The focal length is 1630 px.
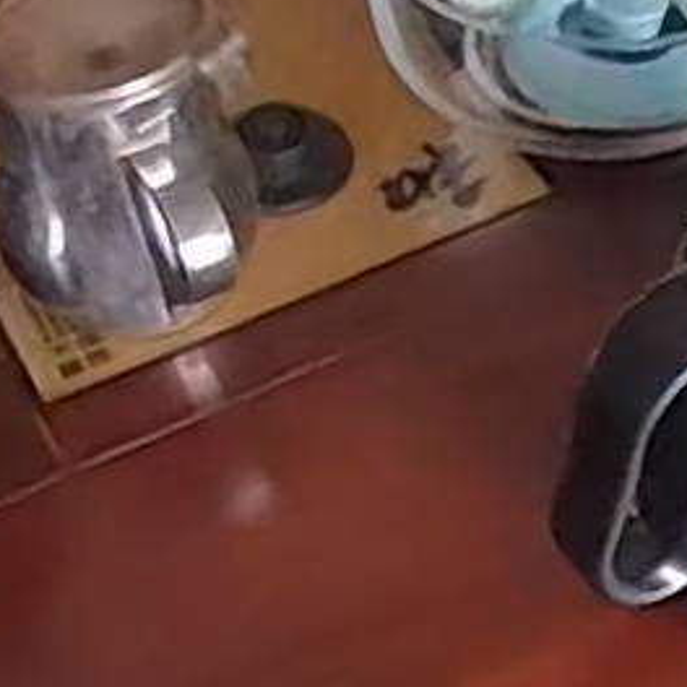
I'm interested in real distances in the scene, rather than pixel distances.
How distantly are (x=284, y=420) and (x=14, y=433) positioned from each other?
0.086 metres

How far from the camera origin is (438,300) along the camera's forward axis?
560mm

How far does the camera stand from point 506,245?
57.0cm

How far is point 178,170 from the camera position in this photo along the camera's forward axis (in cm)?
50.4

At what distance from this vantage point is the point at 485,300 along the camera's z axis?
55.6 cm

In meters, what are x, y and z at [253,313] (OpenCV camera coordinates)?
(-0.031, -0.010, 0.568)

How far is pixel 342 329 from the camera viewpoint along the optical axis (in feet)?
1.819

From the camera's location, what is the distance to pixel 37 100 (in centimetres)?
48.4

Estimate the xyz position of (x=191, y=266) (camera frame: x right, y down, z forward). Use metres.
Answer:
(-0.045, -0.023, 0.492)

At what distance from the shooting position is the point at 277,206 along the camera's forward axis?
59.5 centimetres

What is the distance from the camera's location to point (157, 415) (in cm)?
53.7

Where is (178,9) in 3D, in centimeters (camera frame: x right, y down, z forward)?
(-5.1, -10.4, 51.4)

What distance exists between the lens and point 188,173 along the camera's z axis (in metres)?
0.505
